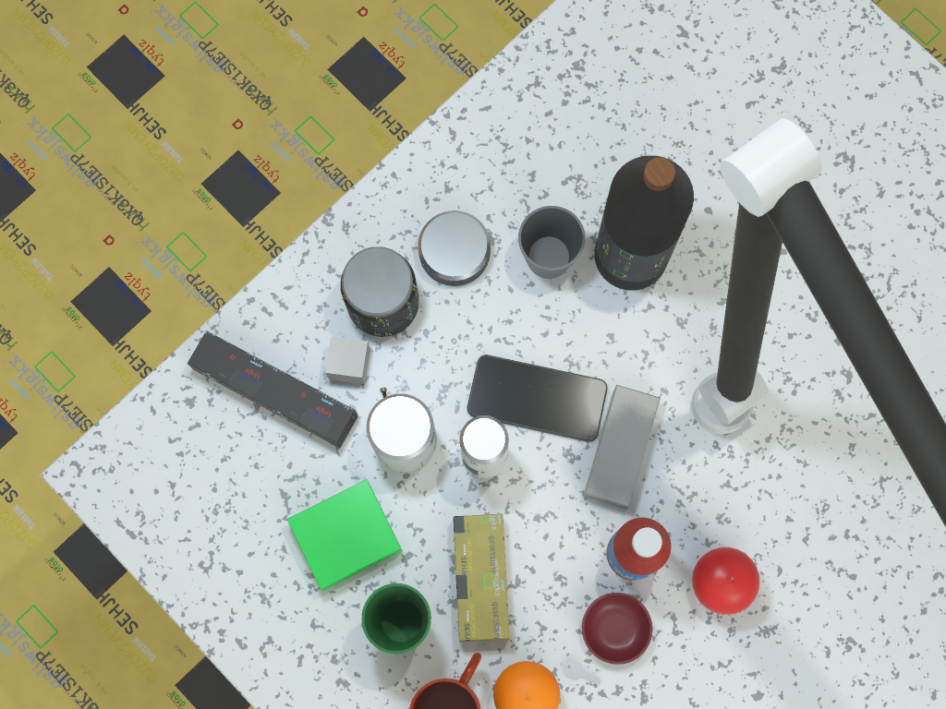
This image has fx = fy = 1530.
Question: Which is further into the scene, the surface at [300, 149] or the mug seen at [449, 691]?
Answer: The surface at [300, 149]

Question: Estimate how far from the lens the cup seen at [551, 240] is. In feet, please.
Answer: About 6.0 feet

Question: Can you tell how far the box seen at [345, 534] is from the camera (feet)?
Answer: About 5.6 feet

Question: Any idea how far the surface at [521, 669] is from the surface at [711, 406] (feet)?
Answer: About 1.2 feet

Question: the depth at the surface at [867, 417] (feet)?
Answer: About 5.8 feet

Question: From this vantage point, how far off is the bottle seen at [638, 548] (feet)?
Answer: About 5.2 feet

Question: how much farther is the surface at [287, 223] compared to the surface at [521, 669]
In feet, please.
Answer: About 2.9 feet

